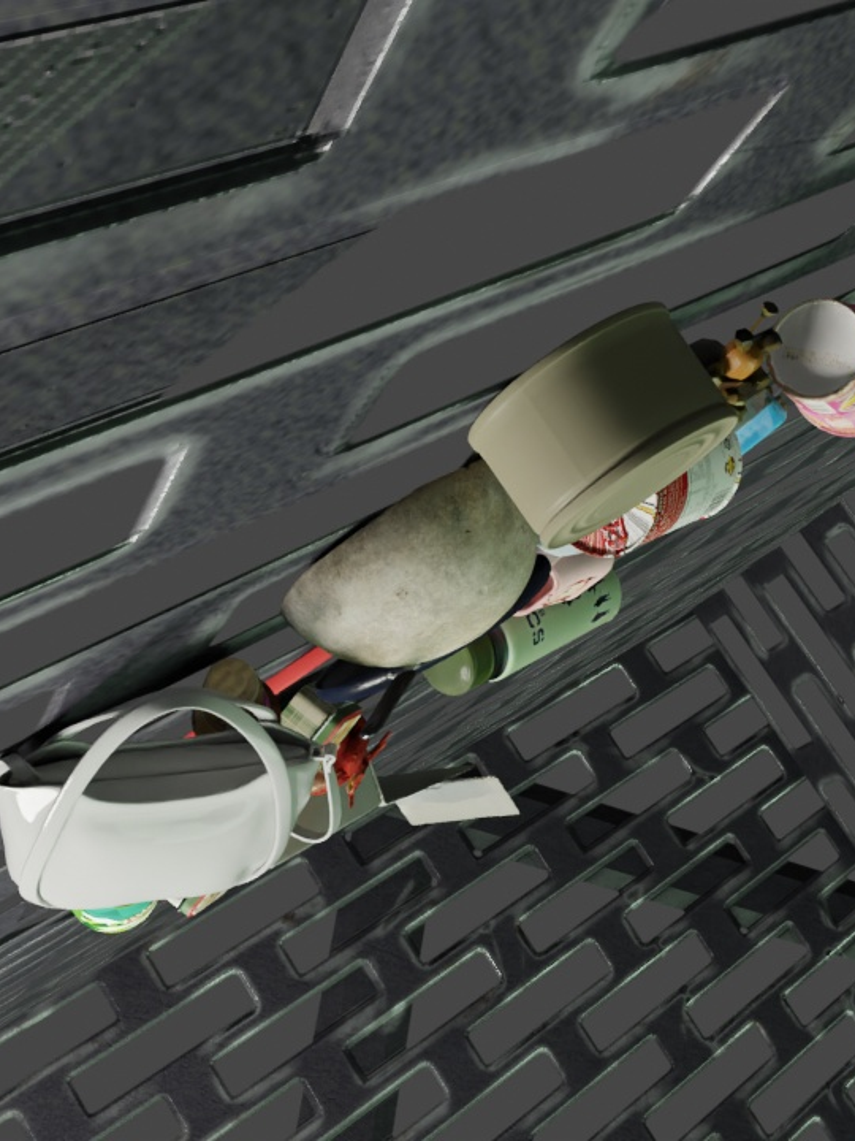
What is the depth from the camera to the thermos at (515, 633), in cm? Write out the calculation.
Opposite edges: (430, 689), (621, 586)
Physical size across the line of sight ≈ 20.5 cm
Apparent size = √((621 − 430)² + (689 − 586)²) = 217 px
Focal length ≈ 1450 px
Distance = focal length × physical size ÷ apparent size = 1450 × 20.5 ÷ 217 = 137.0 cm
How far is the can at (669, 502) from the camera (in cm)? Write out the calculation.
Opposite edges: (585, 554), (743, 447)
Physical size across the line of sight ≈ 12.5 cm
Apparent size = √((743 − 585)² + (554 − 447)²) = 191 px
Distance = focal length × physical size ÷ apparent size = 1450 × 12.5 ÷ 191 = 94.9 cm
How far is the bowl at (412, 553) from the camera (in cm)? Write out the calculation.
Opposite edges: (308, 643), (512, 501)
Physical size across the line of sight ≈ 15.2 cm
Apparent size = √((512 − 308)² + (643 − 501)²) = 249 px
Distance = focal length × physical size ÷ apparent size = 1450 × 15.2 ÷ 249 = 88.5 cm
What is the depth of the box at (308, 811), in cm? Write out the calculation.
Opposite edges: (215, 664), (215, 902)
Physical size across the line of sight ≈ 19.3 cm
Apparent size = 902 − 664 = 238 px
Distance = focal length × physical size ÷ apparent size = 1450 × 19.3 ÷ 238 = 117.6 cm
